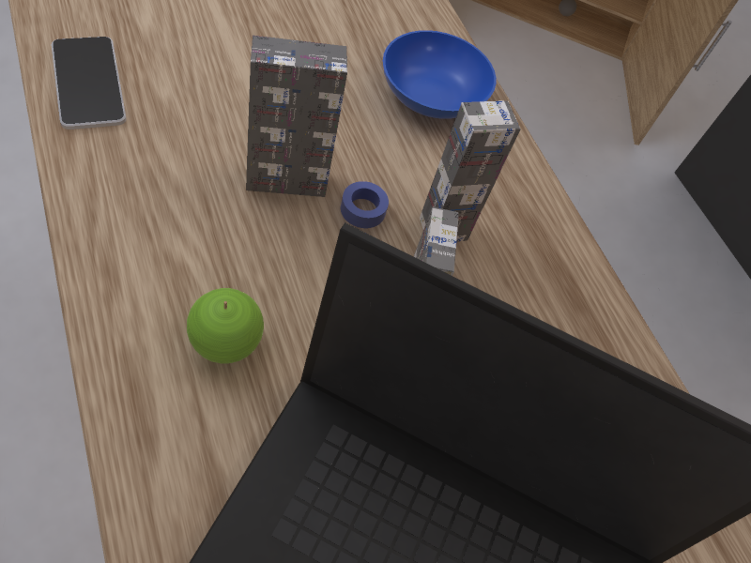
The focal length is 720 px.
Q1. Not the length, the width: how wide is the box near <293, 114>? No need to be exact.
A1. It measures about 9 cm.

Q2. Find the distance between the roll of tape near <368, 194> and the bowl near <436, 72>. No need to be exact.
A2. It's about 24 cm.

